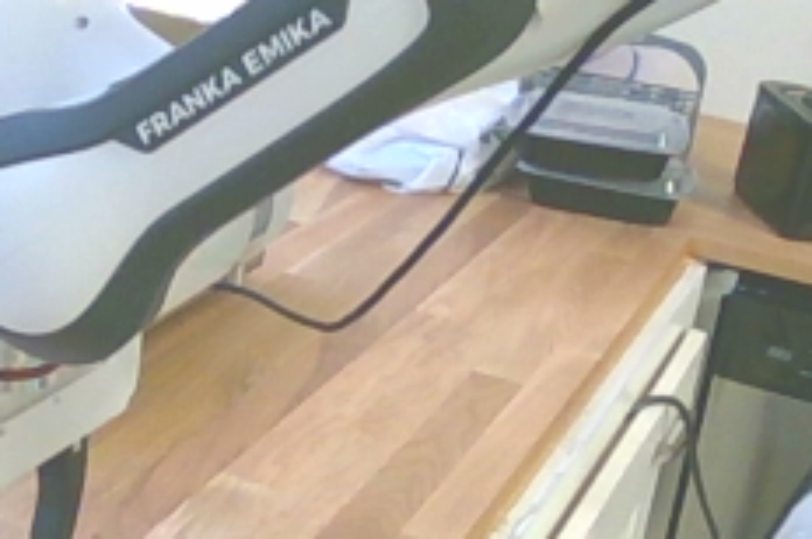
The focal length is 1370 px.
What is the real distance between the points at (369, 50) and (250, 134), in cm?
5.1
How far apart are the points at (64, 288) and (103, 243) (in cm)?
2.3
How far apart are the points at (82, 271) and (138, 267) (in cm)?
2.1
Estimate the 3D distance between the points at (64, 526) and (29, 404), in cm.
10.6
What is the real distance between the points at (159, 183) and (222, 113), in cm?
3.5
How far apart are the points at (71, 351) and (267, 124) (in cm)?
11.9
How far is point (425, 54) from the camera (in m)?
0.45
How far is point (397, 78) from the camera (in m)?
0.45
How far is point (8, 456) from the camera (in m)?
0.68
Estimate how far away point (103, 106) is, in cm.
48.6
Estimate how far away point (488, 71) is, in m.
0.47
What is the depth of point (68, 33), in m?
0.58
